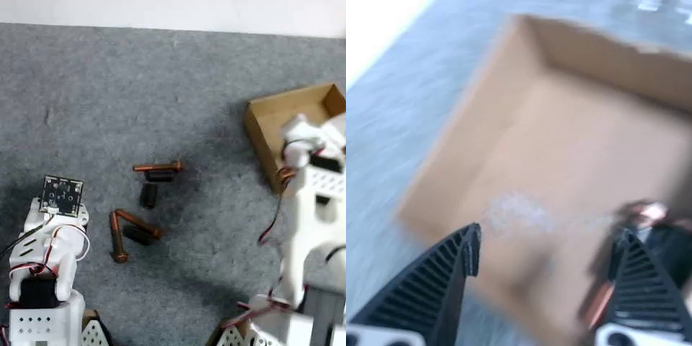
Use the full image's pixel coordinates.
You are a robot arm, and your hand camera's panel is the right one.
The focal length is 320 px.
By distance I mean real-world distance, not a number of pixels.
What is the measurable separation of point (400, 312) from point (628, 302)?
59 millimetres

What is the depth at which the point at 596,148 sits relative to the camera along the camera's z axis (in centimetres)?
21.1

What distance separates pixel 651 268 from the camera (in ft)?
0.329

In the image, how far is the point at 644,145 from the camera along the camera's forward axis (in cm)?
20.1

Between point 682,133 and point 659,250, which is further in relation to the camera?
point 682,133

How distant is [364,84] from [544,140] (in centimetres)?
20.7

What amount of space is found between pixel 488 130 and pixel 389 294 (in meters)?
0.158

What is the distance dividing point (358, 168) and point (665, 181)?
0.823ft

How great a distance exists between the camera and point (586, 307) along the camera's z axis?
186mm

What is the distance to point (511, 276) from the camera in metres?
0.207

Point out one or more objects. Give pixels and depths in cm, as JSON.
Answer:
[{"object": "box", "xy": [606, 50], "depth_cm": 18.4}, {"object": "black sleeve", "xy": [651, 233], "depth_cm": 17.2}]

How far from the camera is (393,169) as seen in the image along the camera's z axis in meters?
0.275

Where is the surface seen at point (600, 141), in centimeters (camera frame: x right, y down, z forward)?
(5.2, -2.0, 21.2)

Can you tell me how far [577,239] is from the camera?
0.200 m

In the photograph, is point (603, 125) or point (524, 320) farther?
point (603, 125)

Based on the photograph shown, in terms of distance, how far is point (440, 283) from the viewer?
0.315 ft

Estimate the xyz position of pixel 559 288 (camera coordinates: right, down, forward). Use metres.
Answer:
(0.024, 0.069, 0.195)

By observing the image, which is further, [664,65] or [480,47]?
[480,47]
